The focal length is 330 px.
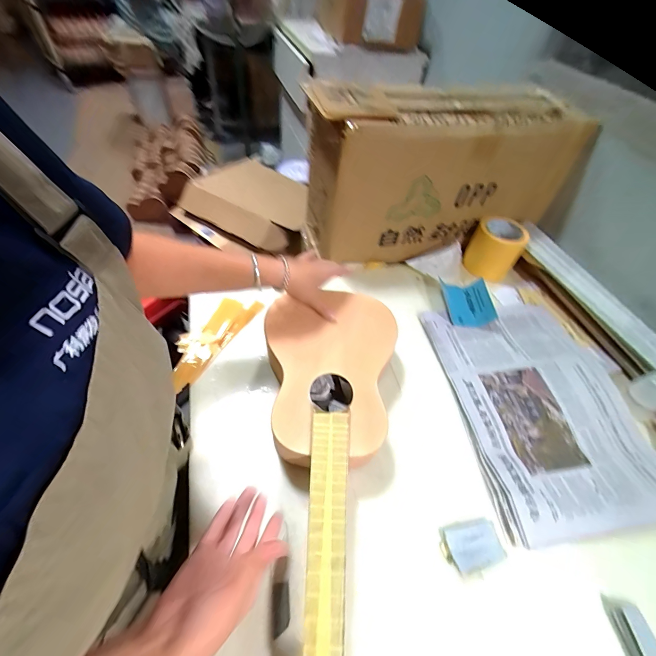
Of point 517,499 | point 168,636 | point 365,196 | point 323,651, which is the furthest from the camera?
point 365,196

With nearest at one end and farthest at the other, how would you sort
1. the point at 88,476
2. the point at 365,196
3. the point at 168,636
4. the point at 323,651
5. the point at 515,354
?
the point at 88,476 → the point at 168,636 → the point at 323,651 → the point at 515,354 → the point at 365,196

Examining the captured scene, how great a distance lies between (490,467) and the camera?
1.519 ft

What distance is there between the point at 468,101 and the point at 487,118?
0.11m

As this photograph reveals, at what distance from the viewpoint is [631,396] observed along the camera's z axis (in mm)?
535

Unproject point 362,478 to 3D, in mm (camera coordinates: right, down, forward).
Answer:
(47, 206, 451)

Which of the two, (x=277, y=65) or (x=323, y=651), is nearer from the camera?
(x=323, y=651)

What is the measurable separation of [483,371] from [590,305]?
27.6 cm

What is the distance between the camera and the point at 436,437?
0.50 meters

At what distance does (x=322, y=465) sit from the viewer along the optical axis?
0.39m

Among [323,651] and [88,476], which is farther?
[323,651]

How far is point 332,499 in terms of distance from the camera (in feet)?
1.20

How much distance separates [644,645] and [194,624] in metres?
0.48

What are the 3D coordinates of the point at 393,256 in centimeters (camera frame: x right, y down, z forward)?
(14.6, -15.9, 72.7)

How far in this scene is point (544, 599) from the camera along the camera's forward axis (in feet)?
1.25

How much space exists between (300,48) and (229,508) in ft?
4.83

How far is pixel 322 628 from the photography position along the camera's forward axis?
0.30m

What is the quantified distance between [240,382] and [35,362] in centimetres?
37.3

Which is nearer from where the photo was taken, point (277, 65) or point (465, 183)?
point (465, 183)

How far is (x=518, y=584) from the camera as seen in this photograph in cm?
38.8

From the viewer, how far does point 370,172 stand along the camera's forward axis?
23.32 inches

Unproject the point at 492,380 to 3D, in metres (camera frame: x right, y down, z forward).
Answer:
(0.273, 0.088, 0.546)

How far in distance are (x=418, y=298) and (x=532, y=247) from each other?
268mm
